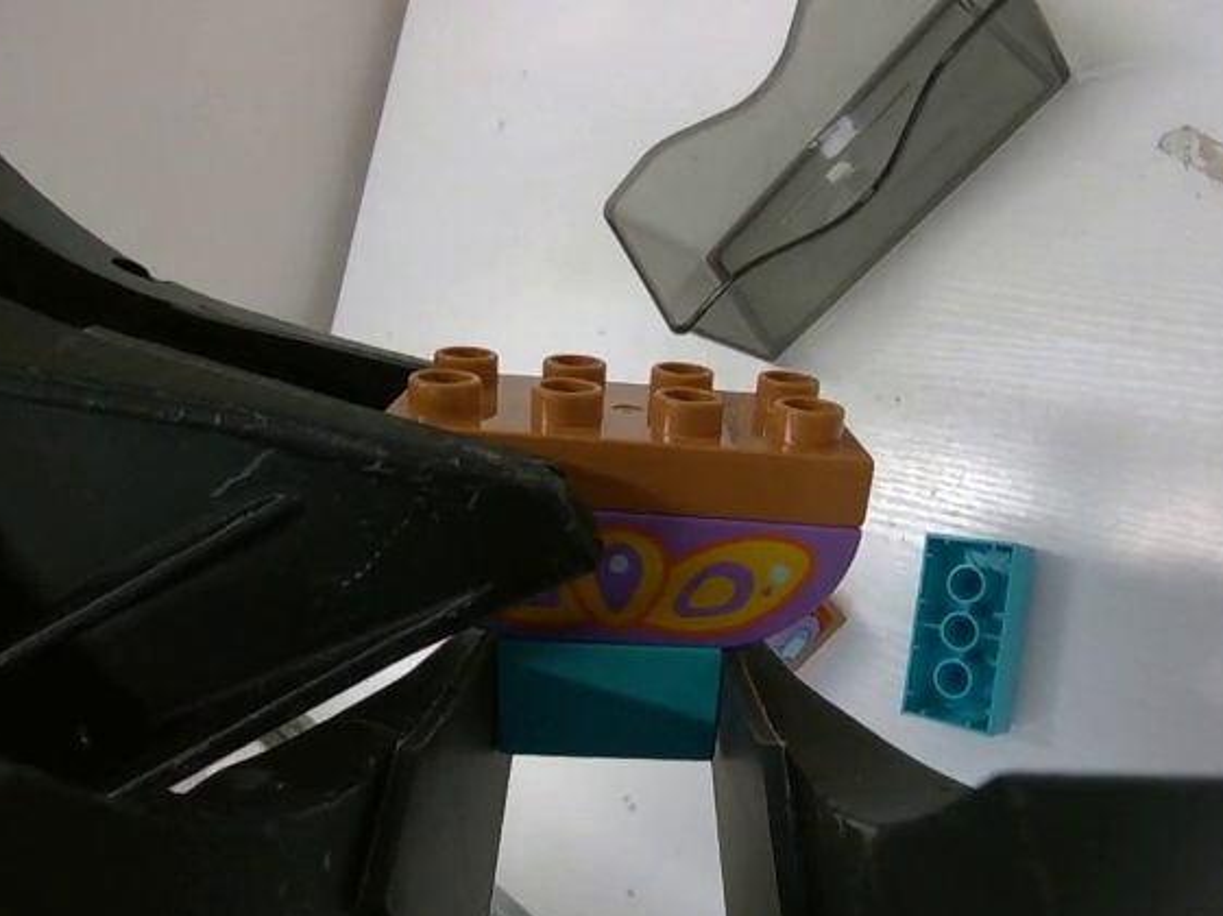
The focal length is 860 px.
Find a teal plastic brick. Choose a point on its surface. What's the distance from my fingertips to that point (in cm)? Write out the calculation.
Where the fingertips would meet: at (613, 627), depth ≈ 14.9 cm
Teal plastic brick: at (973, 589), depth ≈ 28.9 cm
Forward = object depth - fingertip depth = 28.9 - 14.9 = 14.0 cm
Right of the fingertips ≈ 11.7 cm
Down from the fingertips ≈ 0.6 cm
Total distance = √(forward² + right² + down²) = √(14.0² + 11.7² + 0.6²) = 18.3 cm
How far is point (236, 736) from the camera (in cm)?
11.1
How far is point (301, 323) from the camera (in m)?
0.651
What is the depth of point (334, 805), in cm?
6.6
